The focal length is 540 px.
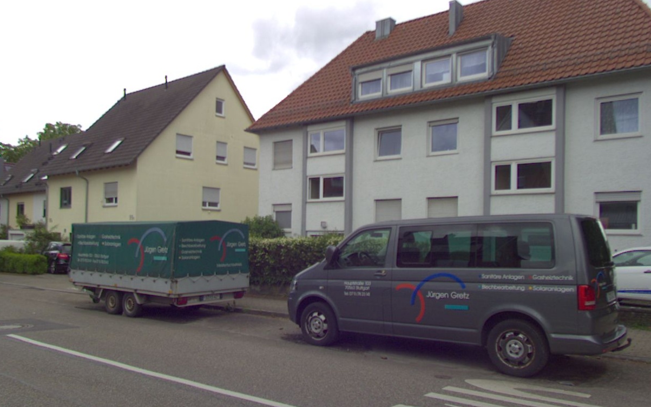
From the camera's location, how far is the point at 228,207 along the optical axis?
32.4m

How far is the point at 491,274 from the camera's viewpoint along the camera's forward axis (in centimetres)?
693

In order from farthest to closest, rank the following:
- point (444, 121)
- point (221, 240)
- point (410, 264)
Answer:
point (444, 121), point (221, 240), point (410, 264)

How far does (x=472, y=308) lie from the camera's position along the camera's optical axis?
6.99 meters

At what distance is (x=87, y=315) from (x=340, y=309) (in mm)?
6918

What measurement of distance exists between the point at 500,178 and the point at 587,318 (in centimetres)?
1379

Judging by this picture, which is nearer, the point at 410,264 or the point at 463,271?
the point at 463,271

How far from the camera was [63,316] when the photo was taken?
1164 centimetres

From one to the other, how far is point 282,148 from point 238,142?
9.39 m

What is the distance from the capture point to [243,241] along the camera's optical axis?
11954 mm

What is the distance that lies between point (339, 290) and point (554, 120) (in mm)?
12330

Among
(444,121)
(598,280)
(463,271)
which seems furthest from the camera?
(444,121)

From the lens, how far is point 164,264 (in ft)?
34.4

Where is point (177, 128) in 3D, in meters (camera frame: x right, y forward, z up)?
(-8.19, 29.39, 4.03)

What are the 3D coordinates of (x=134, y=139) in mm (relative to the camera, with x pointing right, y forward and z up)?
(-10678, 29428, 3499)

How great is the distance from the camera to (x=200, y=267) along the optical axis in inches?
427

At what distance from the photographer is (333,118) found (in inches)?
875

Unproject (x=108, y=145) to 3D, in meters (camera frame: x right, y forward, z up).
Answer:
(-12.79, 30.81, 3.34)

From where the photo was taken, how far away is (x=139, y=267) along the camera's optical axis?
35.9 ft

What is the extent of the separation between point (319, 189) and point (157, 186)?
10.2 m

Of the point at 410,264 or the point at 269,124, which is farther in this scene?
the point at 269,124

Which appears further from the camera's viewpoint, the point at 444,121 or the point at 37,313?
the point at 444,121

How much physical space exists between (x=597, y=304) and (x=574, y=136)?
1233 centimetres
